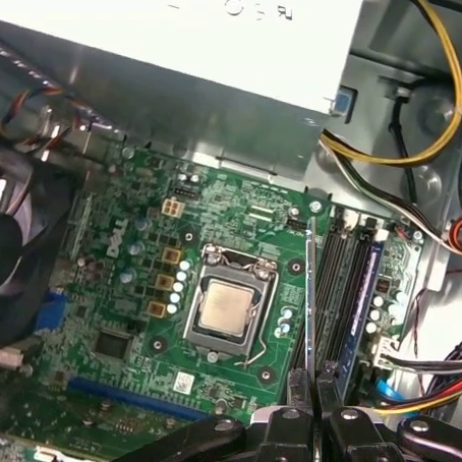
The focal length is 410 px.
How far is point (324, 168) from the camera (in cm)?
28.8
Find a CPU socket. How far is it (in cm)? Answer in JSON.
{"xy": [238, 282], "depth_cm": 26.7}
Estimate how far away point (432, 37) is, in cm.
23.9
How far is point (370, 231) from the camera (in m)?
0.263
